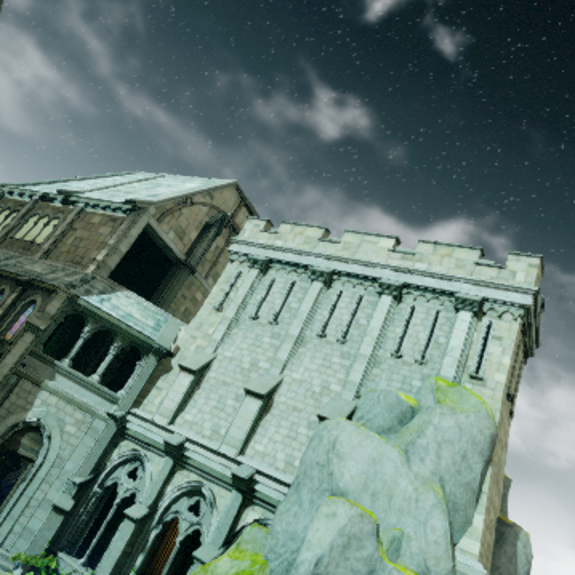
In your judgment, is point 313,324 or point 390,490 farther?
point 313,324

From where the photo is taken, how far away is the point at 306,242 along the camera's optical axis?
78.1 feet

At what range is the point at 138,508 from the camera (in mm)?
18915

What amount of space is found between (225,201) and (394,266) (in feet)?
43.9

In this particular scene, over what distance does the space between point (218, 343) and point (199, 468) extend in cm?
517

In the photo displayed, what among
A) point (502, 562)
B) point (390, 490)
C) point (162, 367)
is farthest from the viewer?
point (162, 367)

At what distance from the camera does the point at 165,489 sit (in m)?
19.5

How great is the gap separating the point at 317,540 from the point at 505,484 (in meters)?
9.70

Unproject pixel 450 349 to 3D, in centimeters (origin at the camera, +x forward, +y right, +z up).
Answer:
(1830, 579, -211)

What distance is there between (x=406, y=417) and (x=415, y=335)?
3.60 metres

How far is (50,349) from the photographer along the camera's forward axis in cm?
2536

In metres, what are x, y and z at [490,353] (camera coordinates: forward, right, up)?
(17.97, 7.08, -2.19)

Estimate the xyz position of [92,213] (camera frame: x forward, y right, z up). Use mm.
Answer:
(27170, -10308, 4018)

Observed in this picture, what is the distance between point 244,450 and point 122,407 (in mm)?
5723

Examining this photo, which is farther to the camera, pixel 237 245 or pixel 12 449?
pixel 237 245

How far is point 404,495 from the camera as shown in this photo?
48.9 feet

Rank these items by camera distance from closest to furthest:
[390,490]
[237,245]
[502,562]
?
1. [390,490]
2. [502,562]
3. [237,245]

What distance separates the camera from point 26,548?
19.1 m

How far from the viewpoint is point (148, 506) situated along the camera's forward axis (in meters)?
19.0

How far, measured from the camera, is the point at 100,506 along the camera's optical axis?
20950 millimetres

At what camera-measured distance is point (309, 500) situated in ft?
51.6

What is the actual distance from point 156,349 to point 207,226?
9399mm

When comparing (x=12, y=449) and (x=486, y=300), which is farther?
(x=12, y=449)
